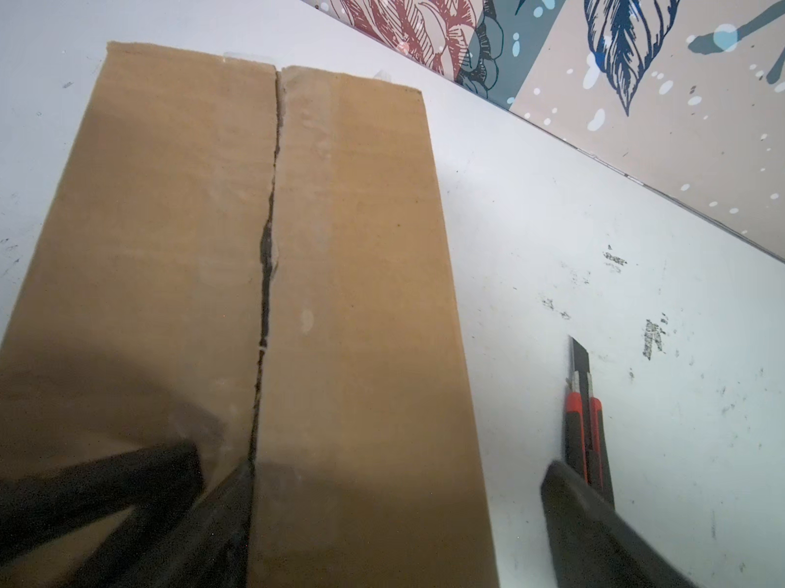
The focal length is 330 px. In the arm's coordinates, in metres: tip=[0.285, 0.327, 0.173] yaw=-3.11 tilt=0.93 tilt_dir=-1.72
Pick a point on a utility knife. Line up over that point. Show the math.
Utility knife: pixel (584, 423)
Spot straight below the gripper: (398, 477)
Error right in the image: about 0.204 m
Error up in the image: about 0.028 m
Image right, in the arm's axes = (cos(yaw), sin(yaw)) = (cos(-3.11), sin(-3.11)) = (-1.000, -0.032)
Image up, in the arm's axes = (-sin(yaw), cos(yaw)) = (0.032, -1.000)
Move = error right * image right + error up * image up = 0.204 * (-1.000, -0.032) + 0.028 * (0.032, -1.000) = (-0.203, -0.035) m
New position = tip + move = (0.285, 0.327) + (-0.203, -0.035) = (0.082, 0.292) m
Length of the move = sqrt((-0.203)^2 + (-0.035)^2) = 0.206 m
Lined up before moving (within 0.02 m)? 0.206 >= 0.02, so no
